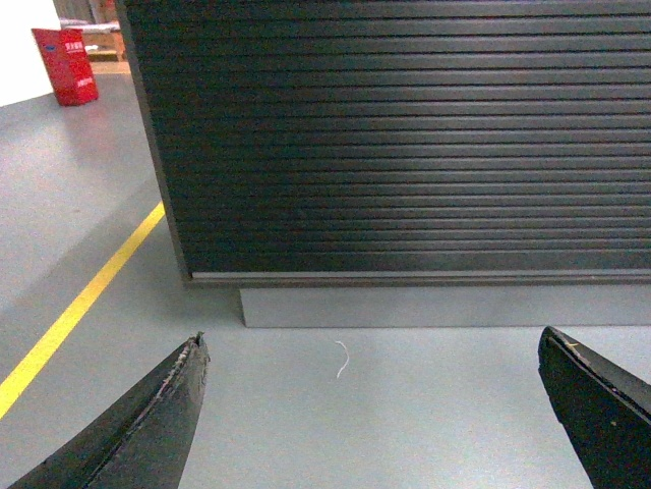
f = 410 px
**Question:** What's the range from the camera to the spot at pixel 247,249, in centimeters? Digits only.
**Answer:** 76.9

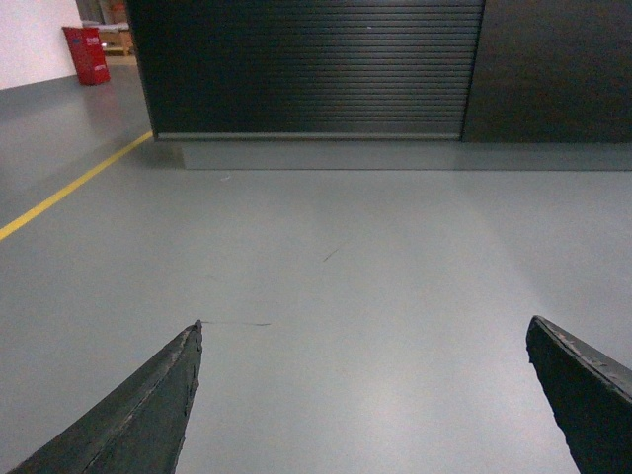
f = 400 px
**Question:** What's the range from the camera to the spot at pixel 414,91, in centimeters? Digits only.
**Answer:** 157.8

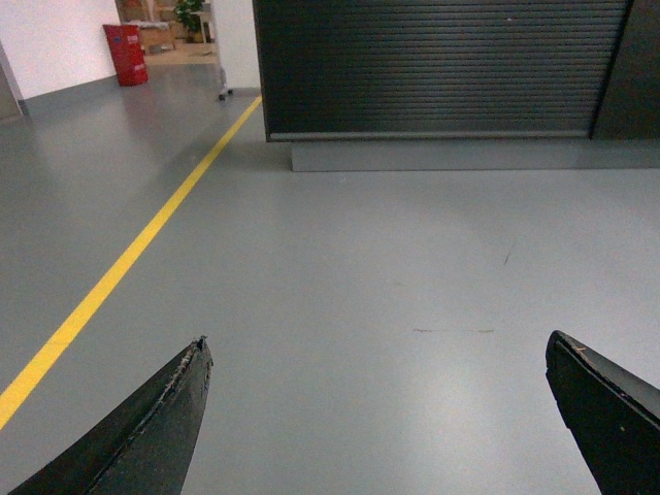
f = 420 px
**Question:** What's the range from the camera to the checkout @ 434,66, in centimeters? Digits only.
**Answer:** 157.8

